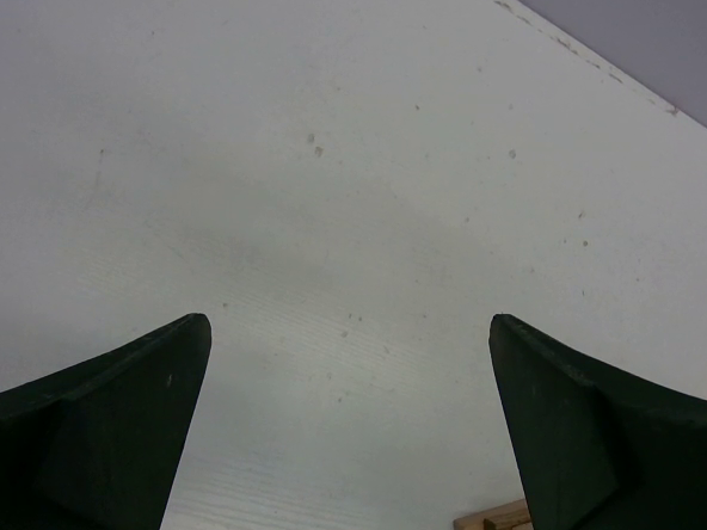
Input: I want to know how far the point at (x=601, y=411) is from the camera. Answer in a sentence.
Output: It's about 7.5 centimeters away.
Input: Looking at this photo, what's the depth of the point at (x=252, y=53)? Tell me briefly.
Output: Roughly 35.0 centimeters from the viewpoint.
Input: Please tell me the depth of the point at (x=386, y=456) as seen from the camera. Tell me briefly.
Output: Approximately 33.1 centimeters.
